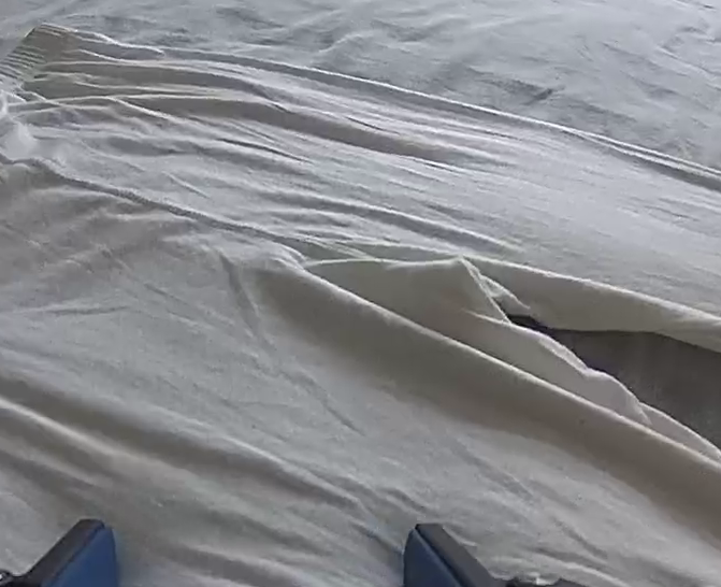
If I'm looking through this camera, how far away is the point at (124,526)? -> It's roughly 15.9 cm from the lens.
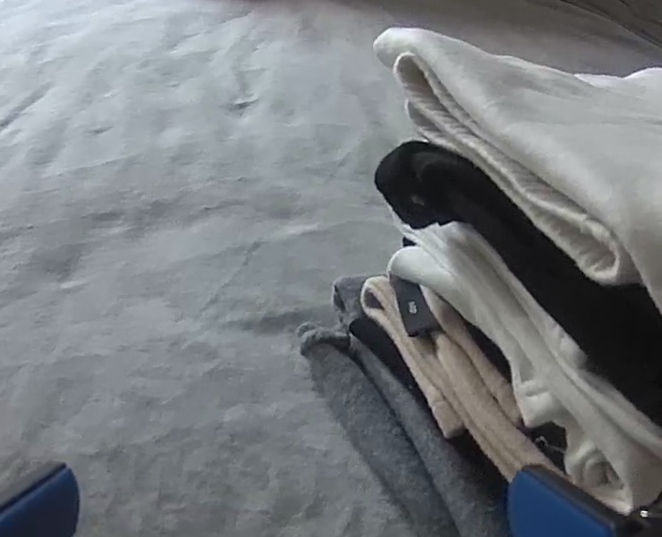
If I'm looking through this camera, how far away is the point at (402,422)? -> It's roughly 26.0 cm from the lens.
